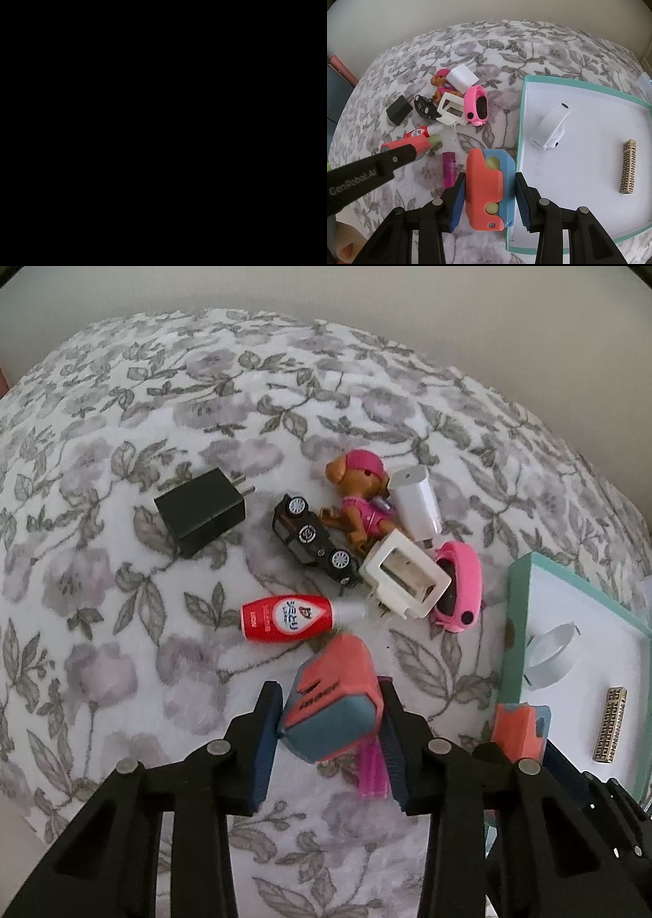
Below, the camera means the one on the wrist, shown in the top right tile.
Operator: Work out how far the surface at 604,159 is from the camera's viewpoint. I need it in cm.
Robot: Roughly 14.3 cm from the viewpoint.
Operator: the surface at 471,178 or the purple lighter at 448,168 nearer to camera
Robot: That's the surface at 471,178.
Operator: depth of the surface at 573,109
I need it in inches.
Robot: Its depth is about 7.1 in.
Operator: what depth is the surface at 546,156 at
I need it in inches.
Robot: 6.5 in or so.
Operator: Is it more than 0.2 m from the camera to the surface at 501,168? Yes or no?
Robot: no
